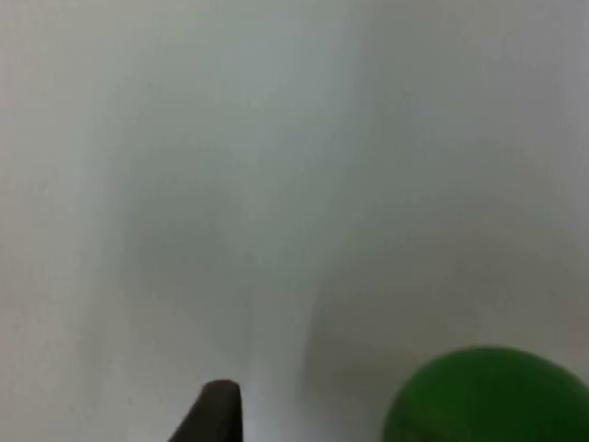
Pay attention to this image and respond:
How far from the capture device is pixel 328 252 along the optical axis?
146 mm

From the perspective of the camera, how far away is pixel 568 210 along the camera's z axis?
5.85 inches

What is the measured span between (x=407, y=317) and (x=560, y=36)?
0.07 metres

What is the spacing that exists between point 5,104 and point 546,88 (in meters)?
0.12

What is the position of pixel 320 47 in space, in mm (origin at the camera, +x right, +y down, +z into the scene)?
(6, -38, 147)

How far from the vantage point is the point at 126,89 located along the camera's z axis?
5.72 inches

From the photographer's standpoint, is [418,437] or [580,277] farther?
[580,277]

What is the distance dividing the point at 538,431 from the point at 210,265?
7.3cm

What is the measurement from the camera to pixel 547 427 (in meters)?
0.11

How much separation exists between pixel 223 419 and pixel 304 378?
0.05 meters

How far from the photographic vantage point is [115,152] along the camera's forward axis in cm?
14.5

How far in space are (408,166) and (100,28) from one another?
74 millimetres

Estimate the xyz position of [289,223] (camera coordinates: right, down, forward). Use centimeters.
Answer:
(-0.1, 0.0, 14.6)

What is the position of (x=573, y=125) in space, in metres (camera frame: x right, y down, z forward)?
(0.061, -0.021, 0.149)

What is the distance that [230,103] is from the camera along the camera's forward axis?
146mm

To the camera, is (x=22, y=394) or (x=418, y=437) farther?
(x=22, y=394)

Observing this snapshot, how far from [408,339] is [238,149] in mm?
56

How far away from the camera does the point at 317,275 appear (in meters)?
0.15

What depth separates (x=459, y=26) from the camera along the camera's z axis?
149 millimetres

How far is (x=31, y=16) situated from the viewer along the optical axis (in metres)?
0.14
